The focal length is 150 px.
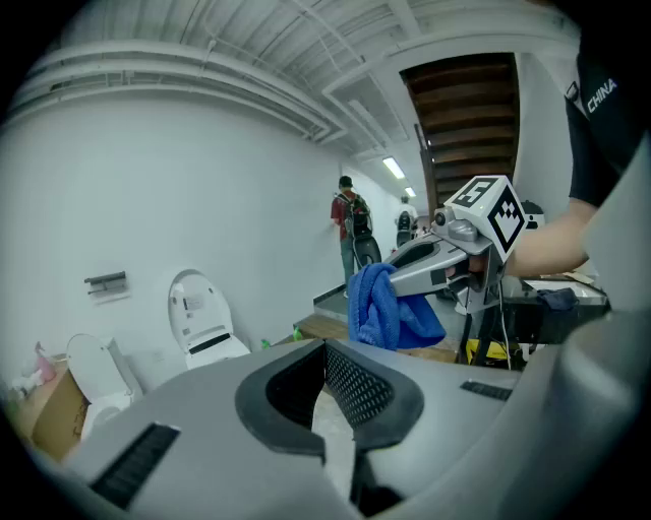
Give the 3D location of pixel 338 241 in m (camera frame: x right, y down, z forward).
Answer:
(0.203, -0.313, 2.350)

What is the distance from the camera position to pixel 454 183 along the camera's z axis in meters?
1.83

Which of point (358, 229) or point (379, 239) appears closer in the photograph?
point (358, 229)

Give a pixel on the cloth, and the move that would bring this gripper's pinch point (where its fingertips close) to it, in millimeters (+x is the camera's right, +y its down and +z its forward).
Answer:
[387,311], offset (54, -3, 35)

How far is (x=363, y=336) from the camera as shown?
13.5cm

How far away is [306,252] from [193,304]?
1.28 metres

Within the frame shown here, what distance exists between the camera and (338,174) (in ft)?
7.72

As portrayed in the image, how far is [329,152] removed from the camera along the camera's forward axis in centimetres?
218.2

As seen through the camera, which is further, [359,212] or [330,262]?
[330,262]

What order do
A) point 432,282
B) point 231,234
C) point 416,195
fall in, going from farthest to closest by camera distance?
point 416,195, point 231,234, point 432,282

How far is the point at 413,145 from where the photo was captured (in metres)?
2.20

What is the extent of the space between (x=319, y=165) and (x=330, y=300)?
6.455ft

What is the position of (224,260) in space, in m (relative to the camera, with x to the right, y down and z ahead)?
(-0.844, -0.008, 1.156)

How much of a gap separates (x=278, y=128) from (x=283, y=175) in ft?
2.15

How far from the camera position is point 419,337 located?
0.17 meters

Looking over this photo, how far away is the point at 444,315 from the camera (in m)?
1.29

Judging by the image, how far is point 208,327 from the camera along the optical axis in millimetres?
921

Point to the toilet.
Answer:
(202, 315)

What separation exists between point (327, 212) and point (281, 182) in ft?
2.63
